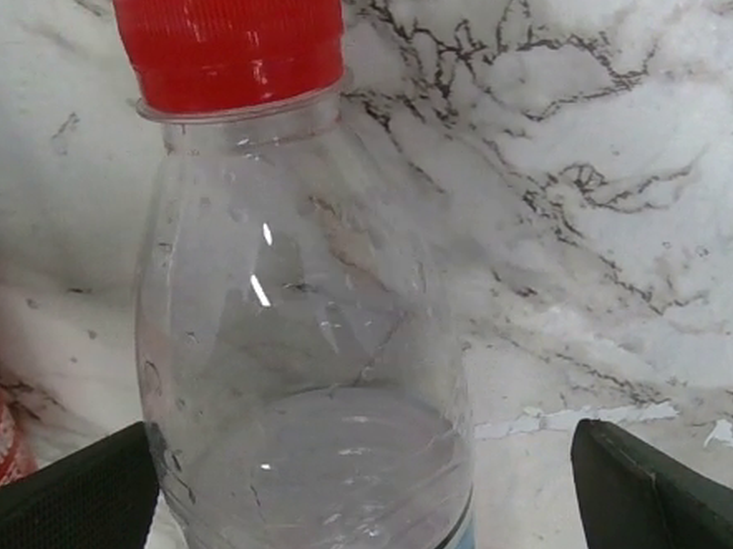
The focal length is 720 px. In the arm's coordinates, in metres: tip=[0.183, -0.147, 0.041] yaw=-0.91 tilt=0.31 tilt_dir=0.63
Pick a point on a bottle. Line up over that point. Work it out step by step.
Bottle: pixel (299, 362)
Spot straight below the gripper: (366, 435)
Gap right in the picture ≈ -0.010 m
Gap up in the picture ≈ 0.032 m
Picture right, in the arm's axes = (cos(yaw), sin(yaw)) = (cos(-0.91), sin(-0.91)) = (0.614, -0.790)
Picture up, in the arm's axes = (-sin(yaw), cos(yaw)) = (0.790, 0.614)
Move = gap right × picture right + gap up × picture up = -0.010 × (0.614, -0.790) + 0.032 × (0.790, 0.614) = (0.019, 0.028) m
Target = tip + move = (0.183, -0.147) + (0.019, 0.028) = (0.202, -0.119) m
Length of the move = √(0.019² + 0.028²) = 0.034 m
Lined up before the move (within 0.02 m)? 0.034 ≥ 0.02, so no
